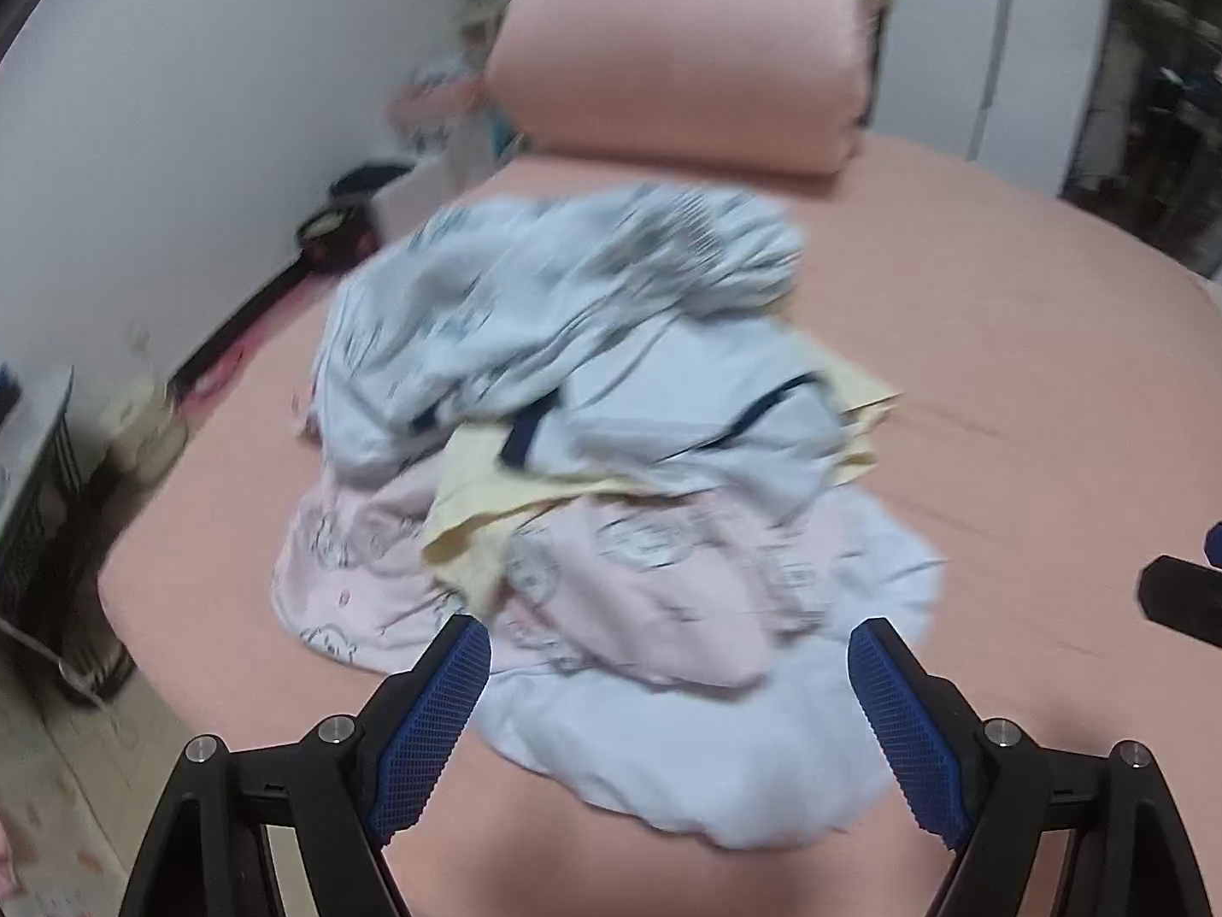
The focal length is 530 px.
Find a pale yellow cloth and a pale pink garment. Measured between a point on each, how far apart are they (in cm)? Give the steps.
Pale yellow cloth: at (486, 500), depth ~ 24.6 cm
Pale pink garment: at (690, 589), depth ~ 22.9 cm
Offset in the image plane ~ 10.5 cm
Depth offset = 24.6 - 22.9 = 1.7 cm
Straight-line distance = sqrt(offset in the image plane**2 + depth offset**2) = sqrt(10.5**2 + 1.7**2) = 10.6 cm
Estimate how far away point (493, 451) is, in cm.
25.7
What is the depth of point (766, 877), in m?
0.19
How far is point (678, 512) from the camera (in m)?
0.25
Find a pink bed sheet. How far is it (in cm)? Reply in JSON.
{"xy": [1080, 420], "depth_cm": 38.5}
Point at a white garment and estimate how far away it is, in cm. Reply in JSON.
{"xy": [472, 315], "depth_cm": 27.4}
